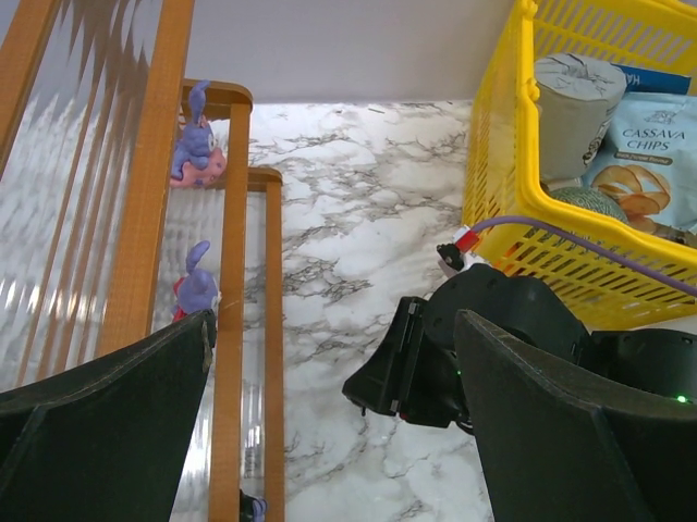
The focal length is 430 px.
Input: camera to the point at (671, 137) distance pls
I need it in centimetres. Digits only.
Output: 49.9
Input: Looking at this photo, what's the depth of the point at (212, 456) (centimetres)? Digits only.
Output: 30.4
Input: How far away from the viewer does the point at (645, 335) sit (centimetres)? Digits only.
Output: 23.7
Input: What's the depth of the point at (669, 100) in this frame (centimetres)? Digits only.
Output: 53.2
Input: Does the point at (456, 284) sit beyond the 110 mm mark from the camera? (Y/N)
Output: Y
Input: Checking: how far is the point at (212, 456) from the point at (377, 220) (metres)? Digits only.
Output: 0.398
